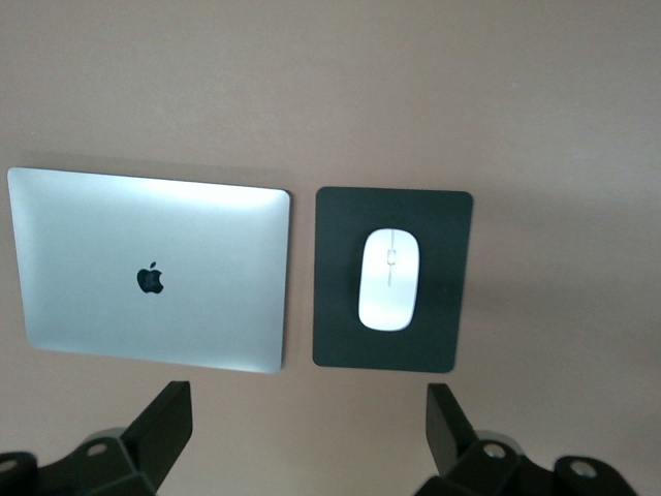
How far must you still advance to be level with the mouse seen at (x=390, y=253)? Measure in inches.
Something like 10.2 in.

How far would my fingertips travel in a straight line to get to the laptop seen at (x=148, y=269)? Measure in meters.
Approximately 0.343 m.

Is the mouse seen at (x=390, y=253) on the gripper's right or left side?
I'm going with right.

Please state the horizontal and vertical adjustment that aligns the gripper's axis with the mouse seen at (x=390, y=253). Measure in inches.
Shift 2.7 in to the right and 1.5 in up.

